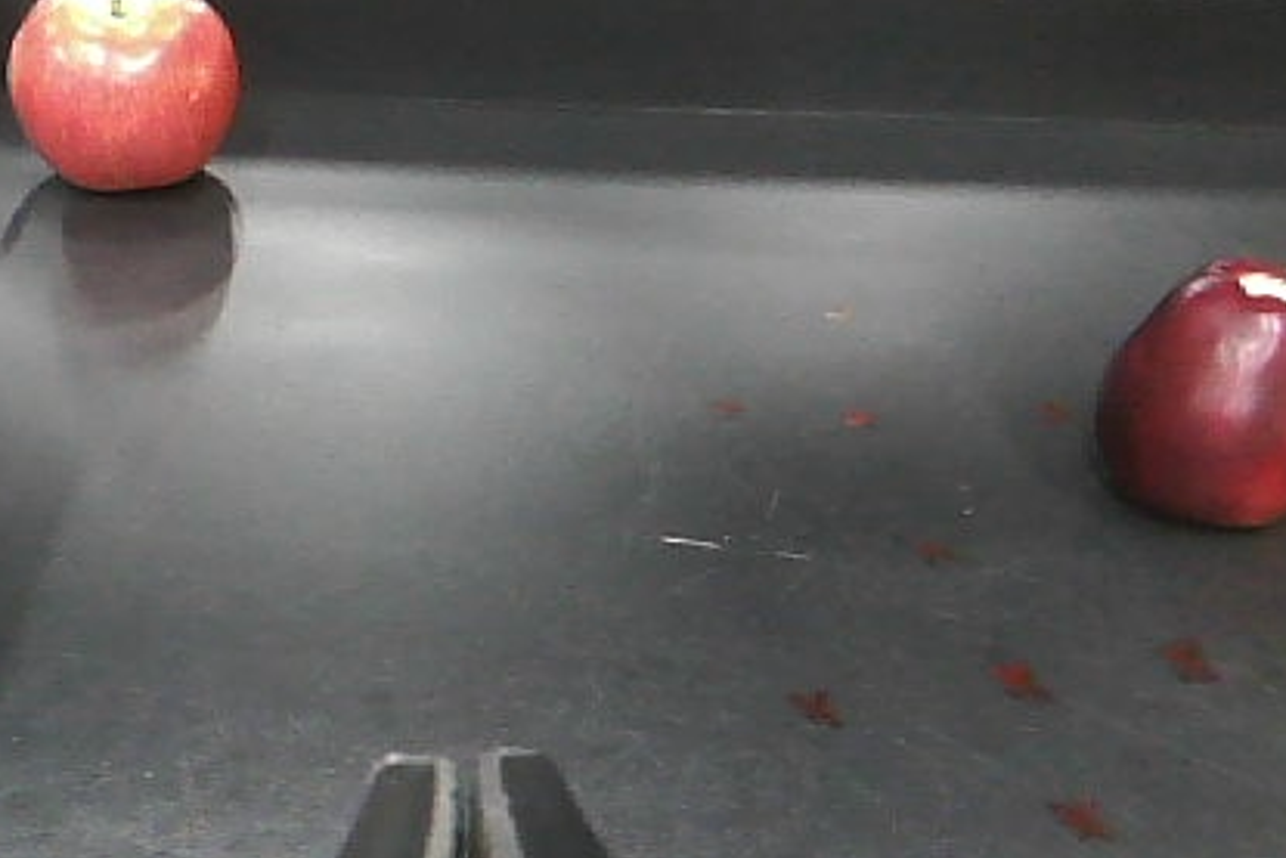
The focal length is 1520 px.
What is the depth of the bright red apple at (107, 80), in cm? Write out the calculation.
Actual size ≈ 10.0 cm
Endpoints: (7, 80), (240, 80)
Size in the image = 240 − 7 = 233 px
Distance = focal length × actual size / size in the image = 1520 × 10.0 / 233 = 65.2 cm
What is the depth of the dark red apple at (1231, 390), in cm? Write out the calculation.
Actual size ≈ 8.6 cm
Endpoints: (1198, 523), (1263, 264)
Size in the image = √((1263 − 1198)² + (523 − 264)²) = 267 px
Distance = focal length × actual size / size in the image = 1520 × 8.6 / 267 = 49.0 cm
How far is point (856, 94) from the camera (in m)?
0.801
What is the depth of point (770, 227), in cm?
70.3
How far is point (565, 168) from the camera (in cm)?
74.6
